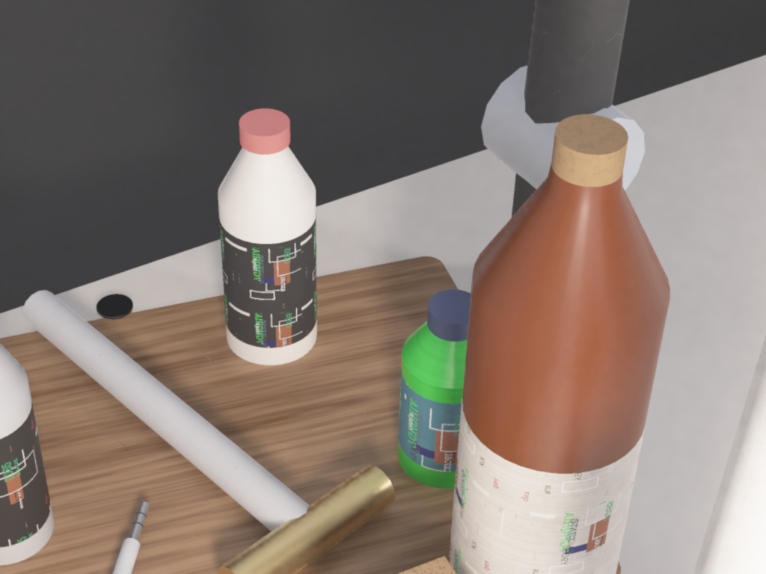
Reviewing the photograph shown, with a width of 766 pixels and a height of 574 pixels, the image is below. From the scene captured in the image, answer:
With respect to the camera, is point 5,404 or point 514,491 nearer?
point 514,491

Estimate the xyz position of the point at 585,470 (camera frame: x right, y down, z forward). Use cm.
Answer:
(9.2, 8.4, 65.3)

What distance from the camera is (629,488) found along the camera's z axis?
69.1 cm

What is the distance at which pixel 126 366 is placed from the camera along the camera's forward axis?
890 mm

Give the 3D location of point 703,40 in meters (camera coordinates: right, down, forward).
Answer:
(0.378, -0.290, 1.684)

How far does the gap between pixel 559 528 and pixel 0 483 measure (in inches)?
11.76

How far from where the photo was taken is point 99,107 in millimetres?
1284

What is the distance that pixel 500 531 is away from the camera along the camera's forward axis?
689mm

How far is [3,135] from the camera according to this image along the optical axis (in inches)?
49.12

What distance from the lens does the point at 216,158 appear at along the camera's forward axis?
4.561 ft

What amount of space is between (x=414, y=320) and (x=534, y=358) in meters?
0.359

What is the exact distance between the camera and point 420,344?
80.7 centimetres

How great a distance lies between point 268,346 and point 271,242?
8.5cm

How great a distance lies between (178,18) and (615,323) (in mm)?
772

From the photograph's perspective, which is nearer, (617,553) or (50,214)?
(617,553)

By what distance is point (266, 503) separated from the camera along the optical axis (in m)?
0.809
